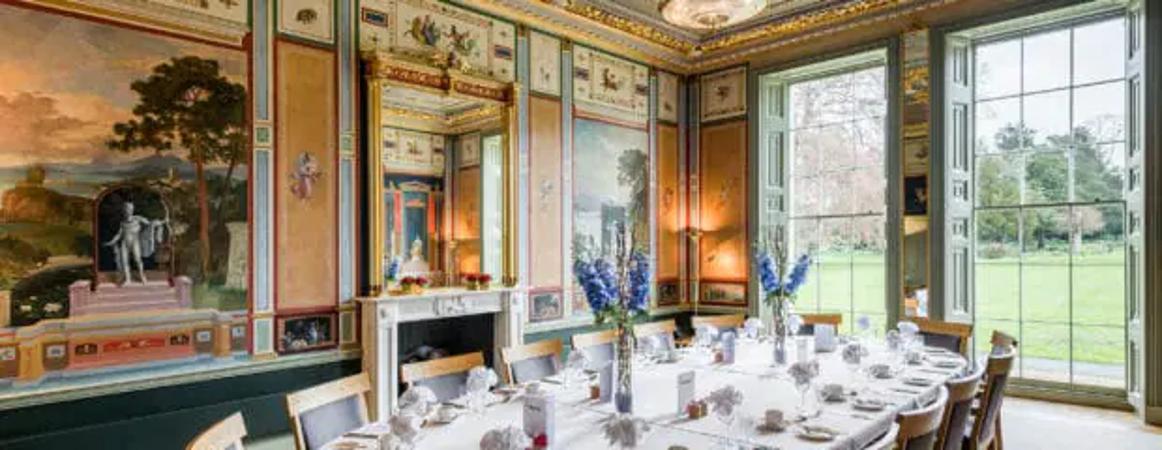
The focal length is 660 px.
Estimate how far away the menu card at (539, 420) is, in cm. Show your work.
Opposite edges: (549, 393), (549, 446)
Real size ≈ 19.6 cm
Size in pixels = 446 − 393 = 53 px
Depth = focal length × real size ÷ size in pixels = 660 × 19.6 ÷ 53 = 244.1 cm
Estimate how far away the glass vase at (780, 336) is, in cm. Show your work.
Opposite edges: (779, 308), (780, 365)
Real size ≈ 35.4 cm
Size in pixels = √((780 − 779)² + (365 − 308)²) = 57 px
Depth = focal length × real size ÷ size in pixels = 660 × 35.4 ÷ 57 = 409.9 cm
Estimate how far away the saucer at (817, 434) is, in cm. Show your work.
Opposite edges: (796, 432), (837, 435)
Real size ≈ 16.0 cm
Size in pixels = √((837 − 796)² + (435 − 432)²) = 41 px
Depth = focal length × real size ÷ size in pixels = 660 × 16.0 ÷ 41 = 257.6 cm
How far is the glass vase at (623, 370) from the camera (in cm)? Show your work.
Opposite edges: (625, 326), (623, 414)
Real size ≈ 38.2 cm
Size in pixels = √((625 − 623)² + (414 − 326)²) = 88 px
Depth = focal length × real size ÷ size in pixels = 660 × 38.2 ÷ 88 = 286.5 cm
